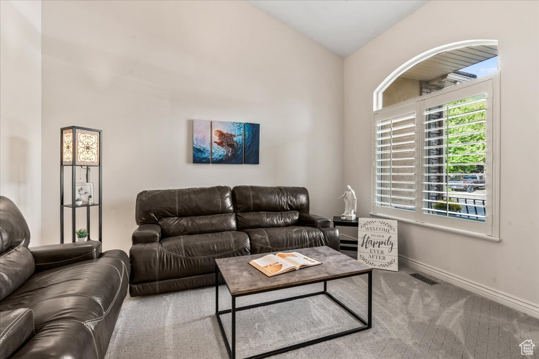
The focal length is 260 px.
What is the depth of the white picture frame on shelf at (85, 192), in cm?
274.6
